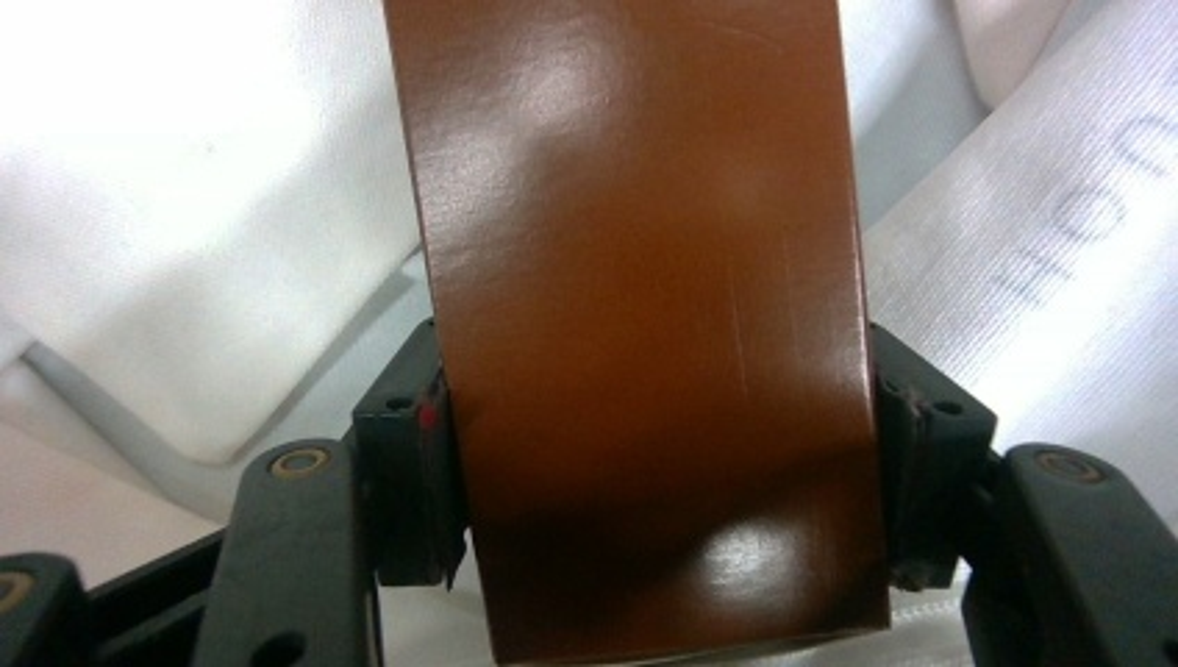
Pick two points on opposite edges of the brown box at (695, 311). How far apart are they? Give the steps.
Actual size ≈ 5.3 cm
Opposite edges: (439, 336), (862, 296)
Apparent size = √((862 - 439)² + (336 - 296)²) = 425 px
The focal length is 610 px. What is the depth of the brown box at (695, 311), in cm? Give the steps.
Distance from the camera = focal length · actual size / apparent size = 610 · 5.3 / 425 = 7.6 cm
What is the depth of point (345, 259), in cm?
13.7
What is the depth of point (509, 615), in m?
0.08
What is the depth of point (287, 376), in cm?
14.2
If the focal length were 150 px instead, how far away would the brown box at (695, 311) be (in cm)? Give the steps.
Distance from the camera = focal length · actual size / apparent size = 150 · 5.3 / 425 = 1.9 cm
